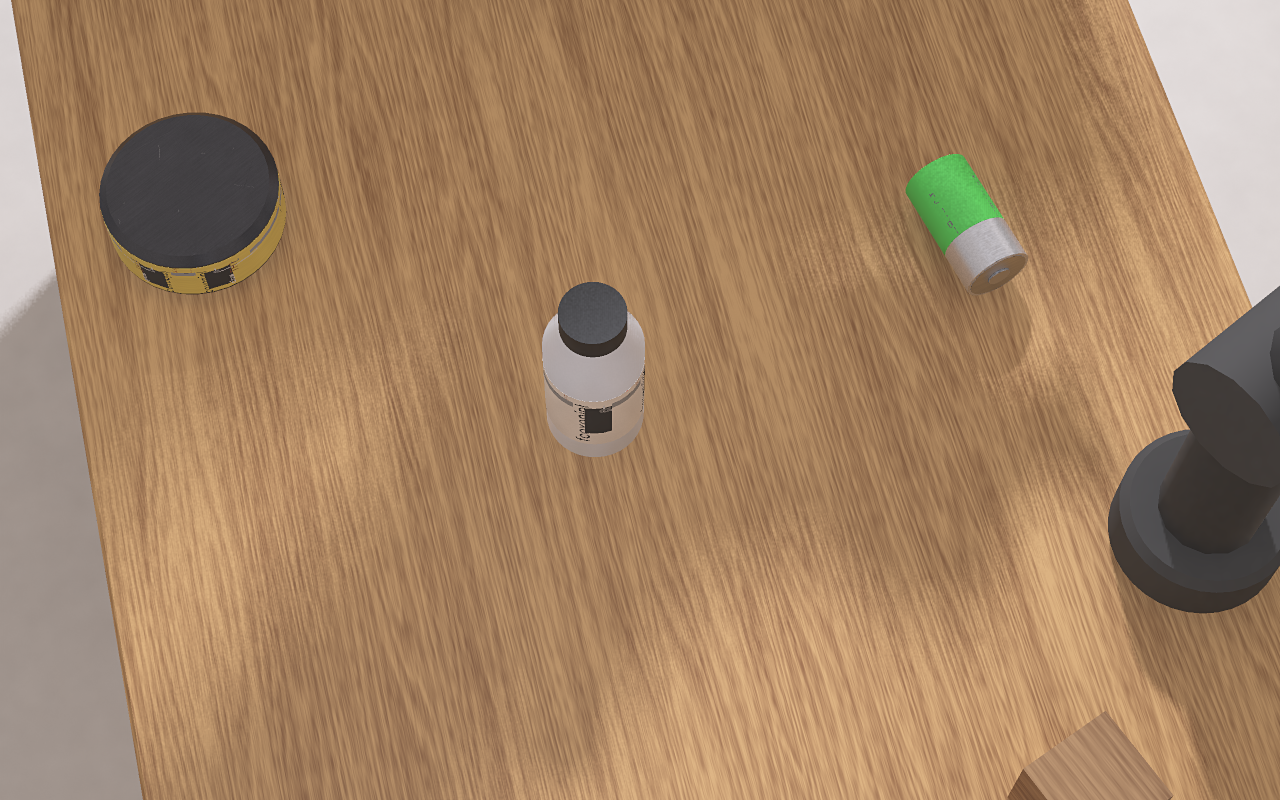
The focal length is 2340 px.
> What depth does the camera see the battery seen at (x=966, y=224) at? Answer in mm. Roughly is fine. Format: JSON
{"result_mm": 1105}
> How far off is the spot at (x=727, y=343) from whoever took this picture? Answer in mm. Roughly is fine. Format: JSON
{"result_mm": 1114}
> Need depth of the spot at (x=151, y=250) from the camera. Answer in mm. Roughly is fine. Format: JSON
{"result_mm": 1093}
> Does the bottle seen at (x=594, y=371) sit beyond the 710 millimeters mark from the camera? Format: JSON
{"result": true}
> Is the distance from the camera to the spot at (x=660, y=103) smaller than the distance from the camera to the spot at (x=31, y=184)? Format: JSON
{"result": true}
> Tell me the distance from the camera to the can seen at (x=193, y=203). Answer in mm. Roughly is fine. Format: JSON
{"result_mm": 1104}
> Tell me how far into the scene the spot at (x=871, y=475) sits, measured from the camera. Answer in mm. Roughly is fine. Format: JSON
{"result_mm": 1085}
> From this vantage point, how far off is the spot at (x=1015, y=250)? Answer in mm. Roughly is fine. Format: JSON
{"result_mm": 1101}
